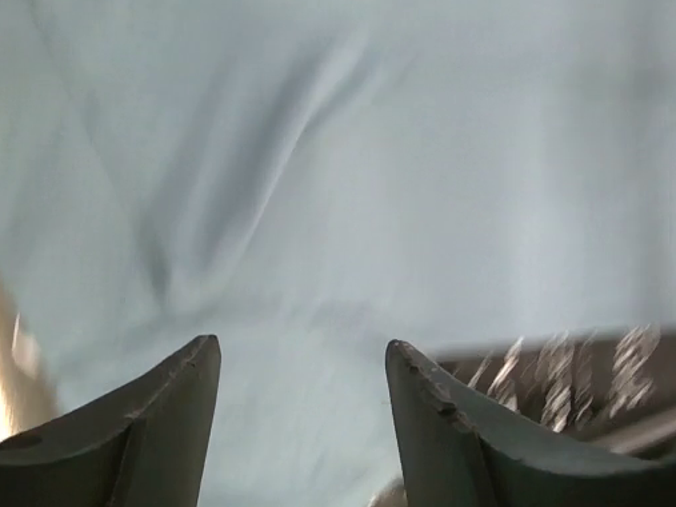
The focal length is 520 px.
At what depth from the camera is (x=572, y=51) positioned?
0.47 m

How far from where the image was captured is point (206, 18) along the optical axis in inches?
12.55

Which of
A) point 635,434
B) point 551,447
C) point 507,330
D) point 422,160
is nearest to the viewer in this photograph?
point 551,447

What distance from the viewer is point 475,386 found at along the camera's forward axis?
0.45m

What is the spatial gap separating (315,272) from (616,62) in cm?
34.9

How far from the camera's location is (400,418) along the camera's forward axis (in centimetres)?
13.3

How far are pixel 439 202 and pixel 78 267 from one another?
263mm

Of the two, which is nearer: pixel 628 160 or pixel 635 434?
pixel 628 160

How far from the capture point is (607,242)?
1.665 feet

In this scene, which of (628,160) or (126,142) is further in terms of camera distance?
(628,160)

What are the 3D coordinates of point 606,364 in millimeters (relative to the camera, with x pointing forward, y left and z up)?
(522, -265, -111)

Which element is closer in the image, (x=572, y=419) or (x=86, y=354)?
(x=86, y=354)

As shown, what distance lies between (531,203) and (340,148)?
188mm

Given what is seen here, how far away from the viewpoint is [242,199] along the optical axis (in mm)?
340

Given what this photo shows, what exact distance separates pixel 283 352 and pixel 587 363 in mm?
319

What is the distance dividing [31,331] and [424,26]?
13.28 inches

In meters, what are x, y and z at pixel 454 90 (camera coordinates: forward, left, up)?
(0.410, -0.088, 0.125)

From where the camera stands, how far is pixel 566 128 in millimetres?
469

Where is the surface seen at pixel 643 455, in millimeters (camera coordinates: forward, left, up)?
(555, -324, -215)

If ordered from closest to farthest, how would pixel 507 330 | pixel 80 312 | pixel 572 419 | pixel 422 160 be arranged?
pixel 80 312 < pixel 422 160 < pixel 507 330 < pixel 572 419

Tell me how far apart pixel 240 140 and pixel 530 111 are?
0.25 metres

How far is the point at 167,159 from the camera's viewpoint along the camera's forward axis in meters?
0.32

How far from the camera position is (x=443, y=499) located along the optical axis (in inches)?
3.58
